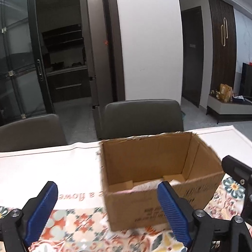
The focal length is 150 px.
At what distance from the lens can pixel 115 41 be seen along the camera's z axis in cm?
111.8

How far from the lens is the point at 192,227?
0.200ft

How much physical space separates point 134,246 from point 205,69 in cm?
290.4

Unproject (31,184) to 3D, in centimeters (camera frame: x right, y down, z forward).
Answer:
(-29.9, 18.1, 37.5)

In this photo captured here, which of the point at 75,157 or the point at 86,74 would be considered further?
the point at 86,74

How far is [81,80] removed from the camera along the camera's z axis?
9.915 feet

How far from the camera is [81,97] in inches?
125.67

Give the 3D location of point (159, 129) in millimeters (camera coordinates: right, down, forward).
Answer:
(155, 13, 670)

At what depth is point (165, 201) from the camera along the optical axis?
0.313ft

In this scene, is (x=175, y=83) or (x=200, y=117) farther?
(x=200, y=117)

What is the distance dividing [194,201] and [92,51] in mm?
1477

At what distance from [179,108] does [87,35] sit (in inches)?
46.41

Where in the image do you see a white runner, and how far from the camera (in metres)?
(24, 170), 0.428 metres

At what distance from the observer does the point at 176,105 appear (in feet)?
2.205

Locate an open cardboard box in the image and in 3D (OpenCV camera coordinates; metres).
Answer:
(157, 170), at (0.089, 0.119, 0.387)

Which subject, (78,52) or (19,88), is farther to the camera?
(78,52)

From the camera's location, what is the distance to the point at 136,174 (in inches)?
14.90

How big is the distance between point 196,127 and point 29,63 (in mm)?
2308

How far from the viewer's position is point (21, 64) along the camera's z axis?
3.602ft
